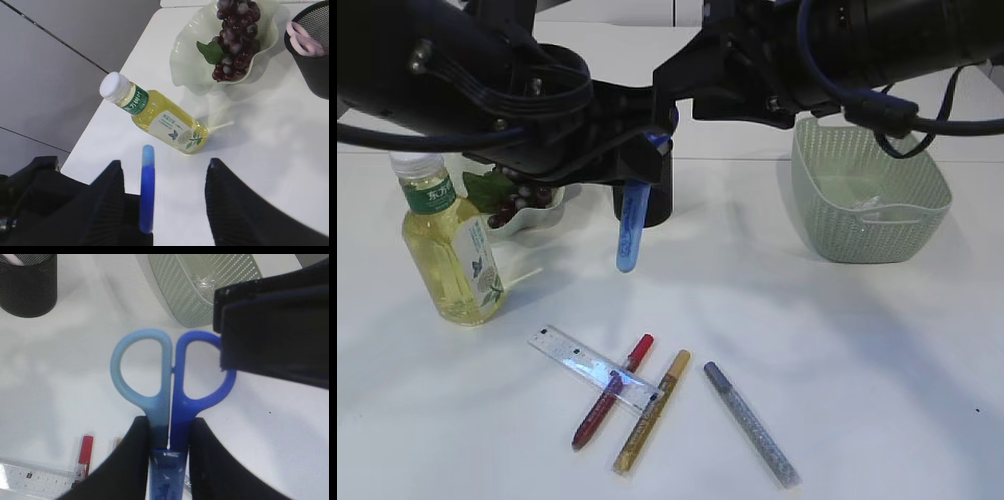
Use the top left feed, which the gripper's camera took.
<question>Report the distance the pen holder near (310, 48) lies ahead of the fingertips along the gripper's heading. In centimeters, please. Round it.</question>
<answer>It's 21 cm.</answer>
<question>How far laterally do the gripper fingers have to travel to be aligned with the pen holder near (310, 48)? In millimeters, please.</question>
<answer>Close to 182 mm right.</answer>
